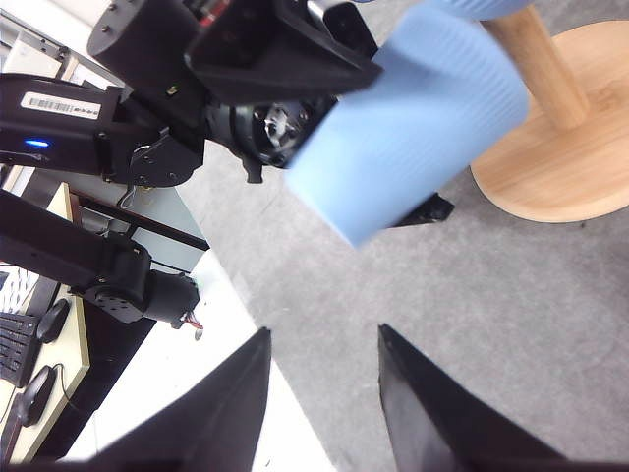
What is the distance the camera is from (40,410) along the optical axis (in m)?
0.848

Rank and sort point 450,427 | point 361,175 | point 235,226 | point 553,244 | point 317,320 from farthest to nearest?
1. point 235,226
2. point 317,320
3. point 553,244
4. point 361,175
5. point 450,427

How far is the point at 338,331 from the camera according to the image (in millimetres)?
400

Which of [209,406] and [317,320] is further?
[317,320]

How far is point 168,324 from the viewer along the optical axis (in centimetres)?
62.8

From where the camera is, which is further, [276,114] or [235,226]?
[235,226]

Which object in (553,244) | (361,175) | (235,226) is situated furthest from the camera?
(235,226)

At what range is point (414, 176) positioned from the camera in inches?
8.03

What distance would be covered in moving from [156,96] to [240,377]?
0.199 metres

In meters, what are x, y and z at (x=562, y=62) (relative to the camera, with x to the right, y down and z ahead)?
(0.138, -0.099, 0.258)

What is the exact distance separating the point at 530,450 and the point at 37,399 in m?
1.008

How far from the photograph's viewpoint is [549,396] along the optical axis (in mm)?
267

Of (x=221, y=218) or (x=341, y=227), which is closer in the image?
(x=341, y=227)

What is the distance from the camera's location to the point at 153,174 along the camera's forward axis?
0.311 meters

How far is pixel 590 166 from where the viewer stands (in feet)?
0.936

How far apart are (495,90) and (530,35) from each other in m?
0.078

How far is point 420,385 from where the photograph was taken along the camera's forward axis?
0.090 m

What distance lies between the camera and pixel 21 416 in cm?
86.3

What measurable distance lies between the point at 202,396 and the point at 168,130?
0.778 feet

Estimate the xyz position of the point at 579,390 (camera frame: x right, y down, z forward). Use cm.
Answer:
(14.8, 9.0, 25.8)

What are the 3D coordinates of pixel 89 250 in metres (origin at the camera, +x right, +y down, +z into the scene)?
(-0.253, 0.017, 0.485)

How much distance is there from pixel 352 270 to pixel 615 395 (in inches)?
8.76
